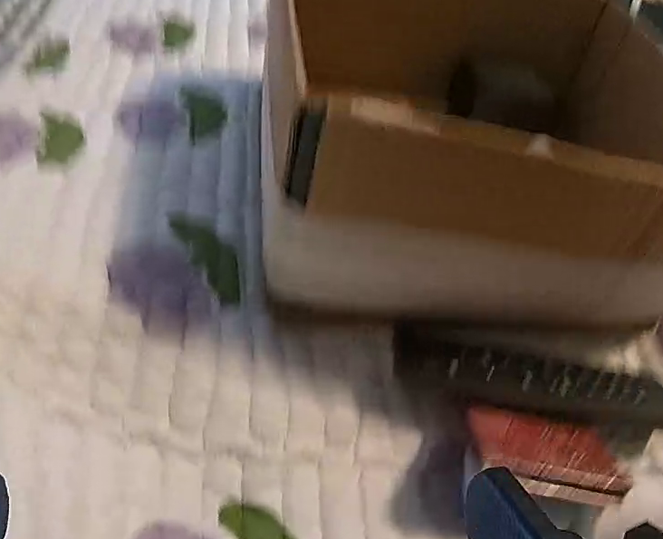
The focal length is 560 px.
Query: what depth is the bed quilt at (94, 399) at
In centimetres, please. Format: JSON
Result: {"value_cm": 17.4}
Query: What's the range from the camera to pixel (248, 446)? In centimetres, please. Format: JSON
Result: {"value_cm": 19.5}
Query: Pixel (5, 385) is how far from the camera? In centimetres, please. Format: JSON
Result: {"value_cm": 15.4}
Query: distance from camera to pixel (237, 139)? In centimetres, please. Format: JSON
Result: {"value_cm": 29.1}
Query: Between pixel (202, 162) and the bed quilt at (94, 399), how far is it? In centimetres, please. Format: JSON
Result: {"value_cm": 13.9}
Query: Work out which of pixel (316, 250) and pixel (202, 162) is closer to the camera. Format: JSON
Result: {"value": "pixel (316, 250)"}
Query: Report the point-to-point distance between pixel (411, 323) and pixel (158, 430). In centimetres, please. Format: JSON
Result: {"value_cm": 11.4}
Query: distance camera pixel (158, 430)
In centimetres, please. Format: JSON
Result: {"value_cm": 18.3}
